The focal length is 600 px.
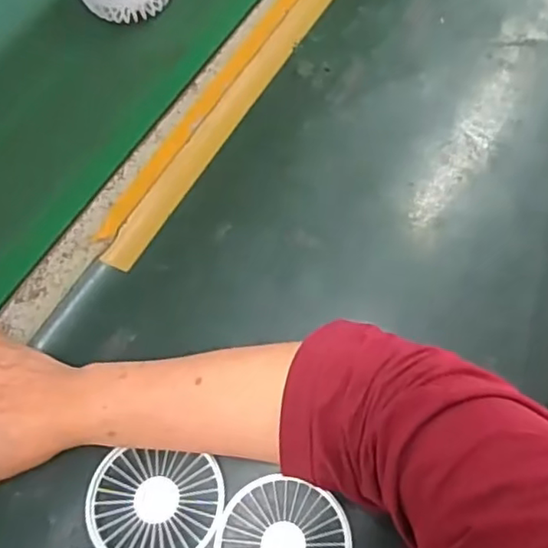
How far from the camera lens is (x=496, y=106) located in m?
0.51

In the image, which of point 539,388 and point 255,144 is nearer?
point 539,388

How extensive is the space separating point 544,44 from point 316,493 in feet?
1.45

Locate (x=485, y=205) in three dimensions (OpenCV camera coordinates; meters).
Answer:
(0.175, -0.057, 0.481)

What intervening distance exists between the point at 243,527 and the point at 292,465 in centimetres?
6.4

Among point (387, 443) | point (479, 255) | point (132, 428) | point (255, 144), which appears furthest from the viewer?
point (255, 144)

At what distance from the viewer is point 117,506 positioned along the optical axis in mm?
420

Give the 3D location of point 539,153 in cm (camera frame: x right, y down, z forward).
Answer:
(23.0, -10.4, 50.0)

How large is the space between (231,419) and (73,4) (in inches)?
16.55

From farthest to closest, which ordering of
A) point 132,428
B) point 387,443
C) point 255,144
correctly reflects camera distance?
point 255,144
point 132,428
point 387,443

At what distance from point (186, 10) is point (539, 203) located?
1.220 ft

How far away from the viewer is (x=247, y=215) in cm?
49.2

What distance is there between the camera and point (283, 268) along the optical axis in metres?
0.47

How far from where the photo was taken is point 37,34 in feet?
1.85

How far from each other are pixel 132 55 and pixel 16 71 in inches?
4.01

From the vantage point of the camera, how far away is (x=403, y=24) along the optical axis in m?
0.55

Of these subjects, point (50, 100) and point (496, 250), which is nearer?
point (496, 250)

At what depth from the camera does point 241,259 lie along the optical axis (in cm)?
48.0

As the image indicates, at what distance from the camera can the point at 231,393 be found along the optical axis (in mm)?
394

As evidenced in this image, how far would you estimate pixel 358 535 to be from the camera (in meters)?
0.40

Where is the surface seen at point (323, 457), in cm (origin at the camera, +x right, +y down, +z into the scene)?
(3.3, 11.5, 37.7)

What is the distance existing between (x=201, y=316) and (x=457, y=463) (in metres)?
0.24

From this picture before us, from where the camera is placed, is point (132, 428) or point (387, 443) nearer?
point (387, 443)
